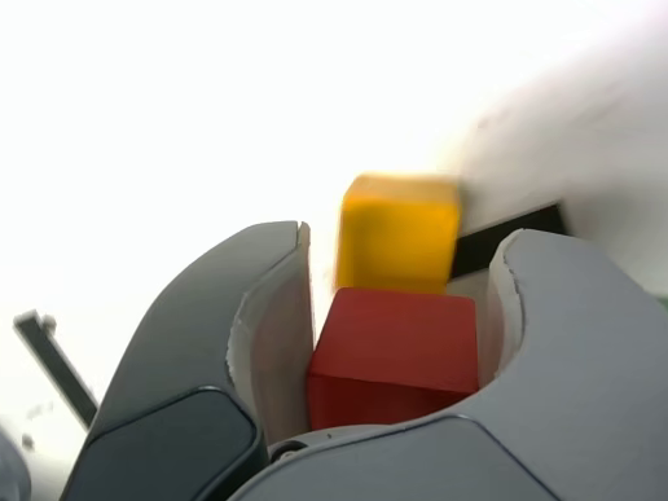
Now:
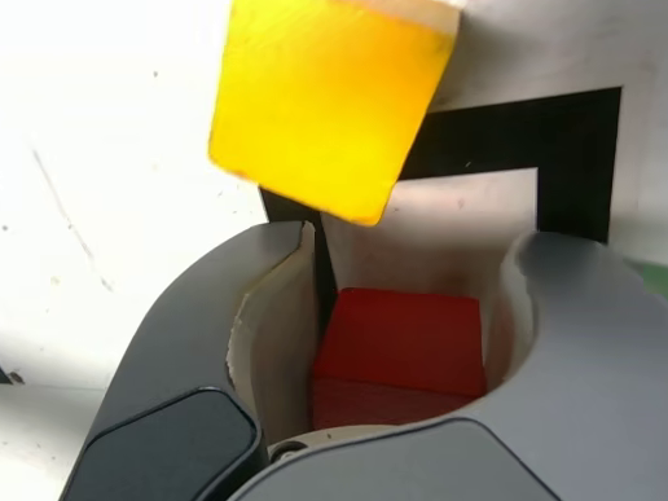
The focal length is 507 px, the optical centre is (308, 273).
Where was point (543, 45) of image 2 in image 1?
[507, 189]
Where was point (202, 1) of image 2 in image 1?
[302, 206]
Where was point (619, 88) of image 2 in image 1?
[559, 202]
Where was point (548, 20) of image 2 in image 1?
[506, 176]
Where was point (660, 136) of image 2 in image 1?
[594, 222]
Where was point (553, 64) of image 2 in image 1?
[517, 197]
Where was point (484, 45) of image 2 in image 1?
[474, 196]
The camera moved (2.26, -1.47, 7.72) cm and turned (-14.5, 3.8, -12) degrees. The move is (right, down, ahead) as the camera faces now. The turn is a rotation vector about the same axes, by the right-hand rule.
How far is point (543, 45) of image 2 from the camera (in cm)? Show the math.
Same point in image 1: (507, 189)
Lens distortion: small
Without the rotation = (507, 189) rotated by (14.5, -3.8, 12) degrees = (508, 97)
Parallax in y = 97 - 45 = 52 px
Pixels from centre = 97 - 273 = -176 px
Depth = (focal length * move down - pixels from centre * move ahead) / parallax = (507 * (-1.47) - (-176) * 7.72) / 52 = (-745.29 - (-1358.72)) / 52 = 613.43 / 52 = 11.8 cm
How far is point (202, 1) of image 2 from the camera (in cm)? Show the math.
Same point in image 1: (302, 206)
Lens distortion: small
Without the rotation = (302, 206) rotated by (14.5, -3.8, 12) degrees = (296, 65)
Parallax in x = 296 - 202 = 94 px
Pixels from centre = 296 - 308 = -12 px
Depth = (focal length * move right - pixels from centre * move ahead) / parallax = (507 * 2.26 - (-12) * 7.72) / 94 = (1145.82 - (-92.64)) / 94 = 1238.46 / 94 = 13.2 cm
